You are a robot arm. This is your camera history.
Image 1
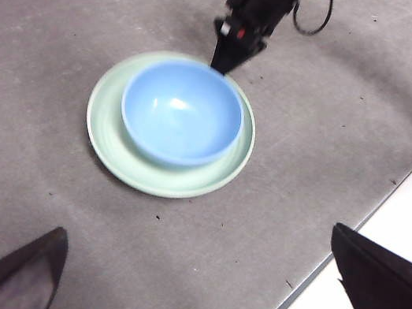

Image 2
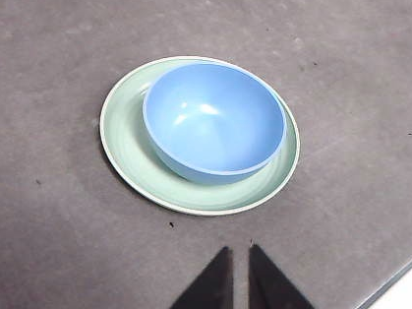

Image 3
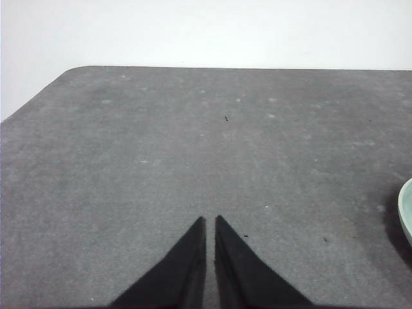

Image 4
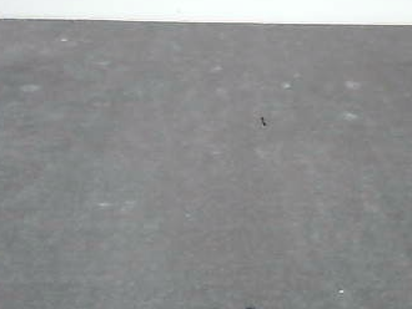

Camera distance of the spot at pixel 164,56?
612mm
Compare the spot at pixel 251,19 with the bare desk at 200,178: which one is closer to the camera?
the bare desk at 200,178
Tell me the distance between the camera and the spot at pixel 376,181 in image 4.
393mm
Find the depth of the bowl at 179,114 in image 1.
477mm
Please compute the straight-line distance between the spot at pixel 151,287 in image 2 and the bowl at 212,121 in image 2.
184mm
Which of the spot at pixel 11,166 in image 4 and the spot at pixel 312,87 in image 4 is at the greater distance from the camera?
the spot at pixel 312,87 in image 4
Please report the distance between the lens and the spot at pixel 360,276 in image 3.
236mm
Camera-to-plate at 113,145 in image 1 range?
438mm
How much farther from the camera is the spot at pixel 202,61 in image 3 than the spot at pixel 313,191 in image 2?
248mm
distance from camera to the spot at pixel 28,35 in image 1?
560mm
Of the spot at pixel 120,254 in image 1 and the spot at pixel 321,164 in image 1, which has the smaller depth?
the spot at pixel 120,254 in image 1
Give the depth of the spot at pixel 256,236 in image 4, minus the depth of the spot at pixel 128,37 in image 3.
-325mm
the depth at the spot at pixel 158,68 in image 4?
586mm
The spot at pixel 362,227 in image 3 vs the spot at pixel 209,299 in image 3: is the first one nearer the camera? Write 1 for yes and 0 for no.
0
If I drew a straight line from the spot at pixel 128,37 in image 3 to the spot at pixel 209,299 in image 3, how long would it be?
610mm
